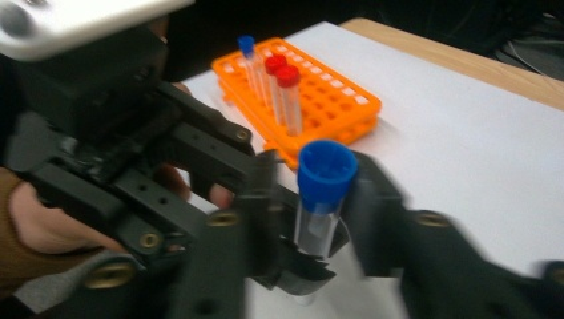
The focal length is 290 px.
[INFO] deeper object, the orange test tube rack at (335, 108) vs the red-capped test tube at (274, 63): The orange test tube rack
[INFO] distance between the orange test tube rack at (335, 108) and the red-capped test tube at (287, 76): 9.6 centimetres
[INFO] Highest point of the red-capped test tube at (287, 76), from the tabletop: 12.0 centimetres
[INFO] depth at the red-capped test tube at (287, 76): 24.3 centimetres
